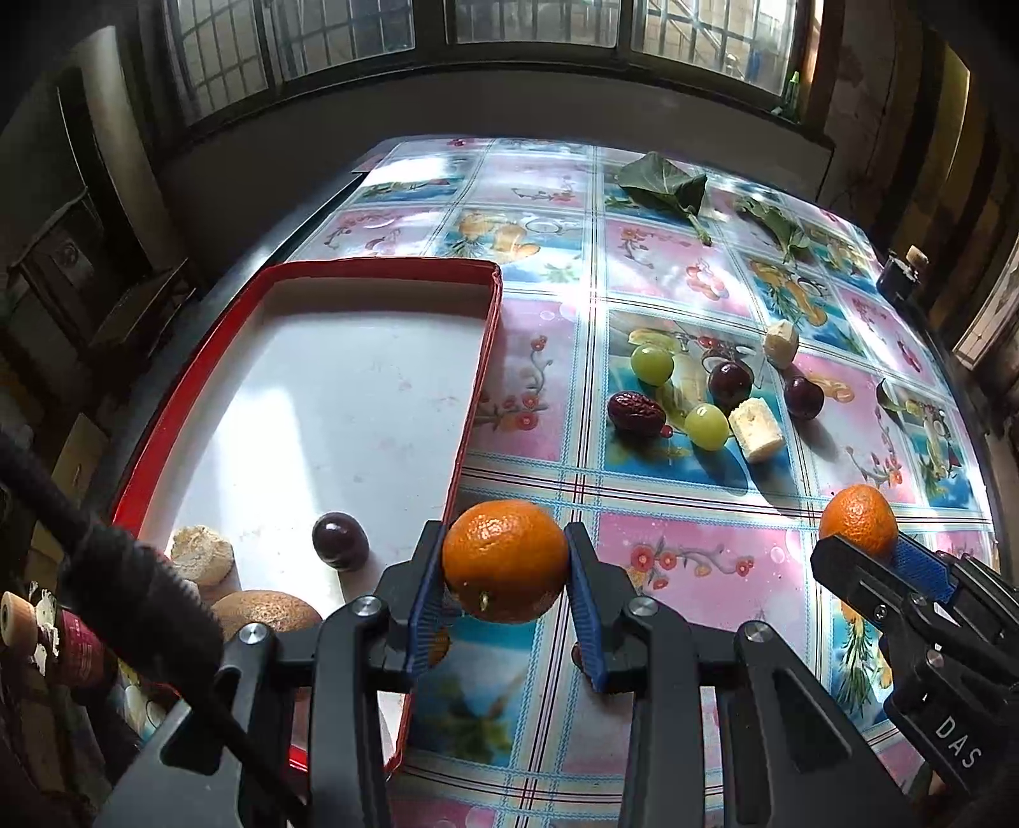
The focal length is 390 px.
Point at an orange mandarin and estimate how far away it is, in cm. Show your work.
Location: (504, 559)
Opposite edges: (441, 561), (568, 561)
Size in pixels = 568 − 441 = 127 px
Physical size ≈ 3.4 cm
Distance from the camera = focal length × physical size / size in pixels = 390 × 3.4 / 127 = 10.4 cm
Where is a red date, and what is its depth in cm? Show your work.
Location: (635, 413)
Opposite edges: (631, 435), (640, 393)
Size in pixels = √((640 − 631)² + (435 − 393)²) = 43 px
Physical size ≈ 2.2 cm
Distance from the camera = focal length × physical size / size in pixels = 390 × 2.2 / 43 = 20.0 cm
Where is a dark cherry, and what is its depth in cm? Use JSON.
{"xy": [340, 541], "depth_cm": 15.1}
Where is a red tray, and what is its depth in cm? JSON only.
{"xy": [474, 395], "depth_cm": 18.3}
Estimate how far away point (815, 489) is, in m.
0.184
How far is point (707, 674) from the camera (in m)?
0.062
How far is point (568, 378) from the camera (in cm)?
22.9
